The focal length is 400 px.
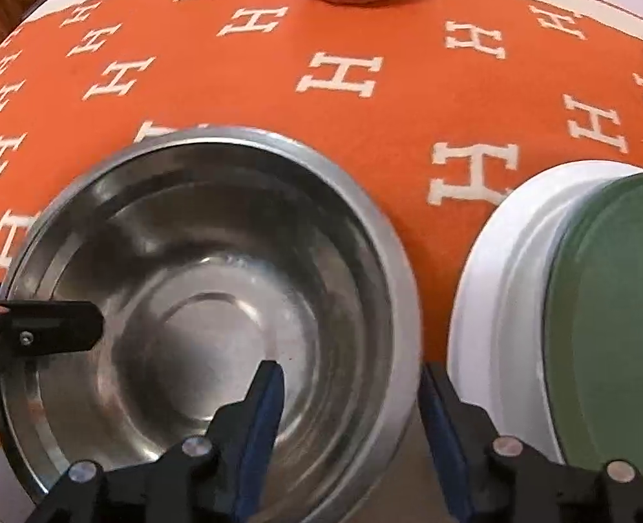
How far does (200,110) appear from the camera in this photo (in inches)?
8.78

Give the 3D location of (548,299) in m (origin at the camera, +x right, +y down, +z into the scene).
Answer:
(0.077, 0.013, 0.119)

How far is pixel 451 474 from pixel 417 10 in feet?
1.061

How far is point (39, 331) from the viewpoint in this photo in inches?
4.19

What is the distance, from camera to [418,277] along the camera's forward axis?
0.163 m

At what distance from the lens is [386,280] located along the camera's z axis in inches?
4.39

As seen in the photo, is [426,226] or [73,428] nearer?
[73,428]

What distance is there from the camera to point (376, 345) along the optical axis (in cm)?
11.3

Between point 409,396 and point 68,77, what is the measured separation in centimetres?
36.1

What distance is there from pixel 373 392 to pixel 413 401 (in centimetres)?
1.2

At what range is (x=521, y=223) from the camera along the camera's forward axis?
0.498ft

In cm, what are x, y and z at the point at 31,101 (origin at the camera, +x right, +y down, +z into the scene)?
(-26.4, -14.3, 26.3)

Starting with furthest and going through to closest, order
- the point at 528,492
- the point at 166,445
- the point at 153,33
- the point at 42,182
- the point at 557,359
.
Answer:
the point at 153,33, the point at 42,182, the point at 166,445, the point at 557,359, the point at 528,492

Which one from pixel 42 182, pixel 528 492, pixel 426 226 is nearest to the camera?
pixel 528 492

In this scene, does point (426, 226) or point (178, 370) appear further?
point (426, 226)

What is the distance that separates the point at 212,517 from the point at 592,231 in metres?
0.161

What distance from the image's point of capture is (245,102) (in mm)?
222

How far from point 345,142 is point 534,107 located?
12.6 centimetres

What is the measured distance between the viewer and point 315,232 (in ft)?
0.457

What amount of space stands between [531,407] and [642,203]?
108mm

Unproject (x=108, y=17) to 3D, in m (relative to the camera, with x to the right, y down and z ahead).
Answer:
(-0.235, -0.262, 0.320)

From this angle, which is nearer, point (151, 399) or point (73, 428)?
point (73, 428)

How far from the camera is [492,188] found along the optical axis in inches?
7.05
